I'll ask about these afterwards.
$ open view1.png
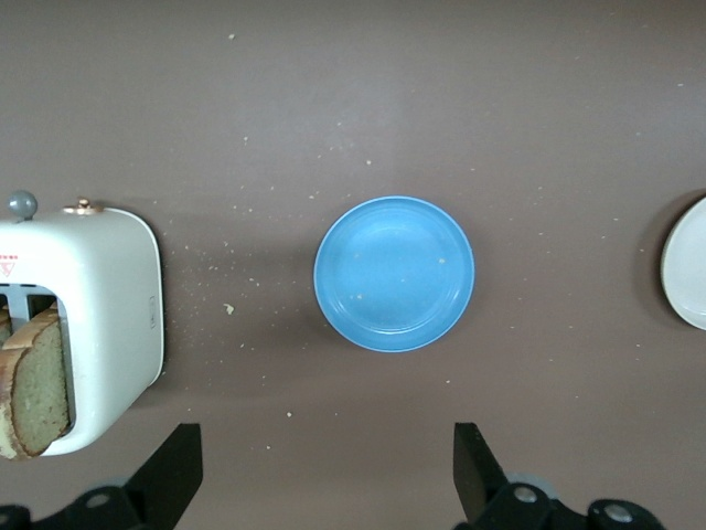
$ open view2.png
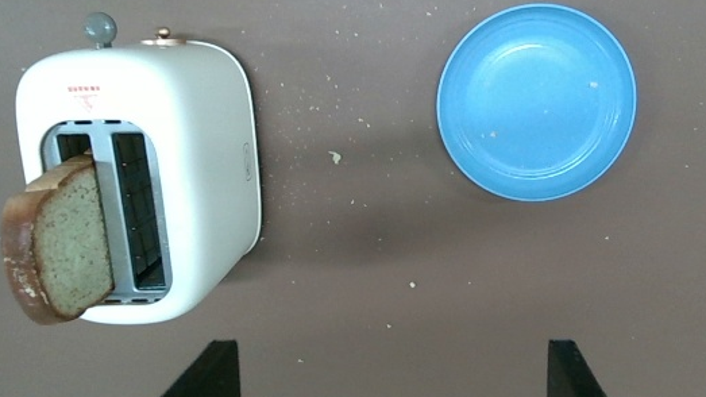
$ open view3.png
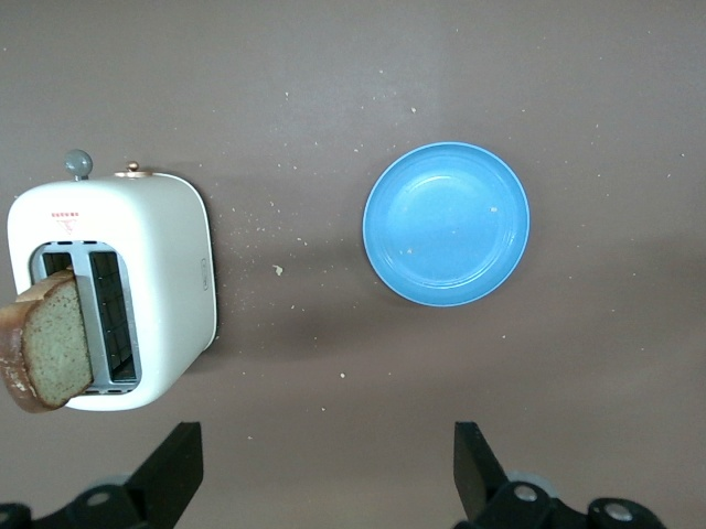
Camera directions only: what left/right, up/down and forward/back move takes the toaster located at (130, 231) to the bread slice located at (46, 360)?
Left 5.7 centimetres, then down 10.8 centimetres, then back 2.6 centimetres
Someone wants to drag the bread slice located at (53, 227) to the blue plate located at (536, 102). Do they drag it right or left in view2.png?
Right
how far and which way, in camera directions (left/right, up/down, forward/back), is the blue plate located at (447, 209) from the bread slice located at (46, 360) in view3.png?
Right 36.5 centimetres, then up 14.7 centimetres, then forward 17.6 centimetres
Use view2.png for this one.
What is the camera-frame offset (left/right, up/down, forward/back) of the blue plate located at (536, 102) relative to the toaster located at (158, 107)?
Right 31.0 centimetres, then up 1.7 centimetres, then forward 15.5 centimetres
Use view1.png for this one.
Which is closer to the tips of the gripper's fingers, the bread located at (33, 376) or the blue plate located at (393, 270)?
The bread
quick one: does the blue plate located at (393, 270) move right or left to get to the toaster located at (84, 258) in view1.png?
Left
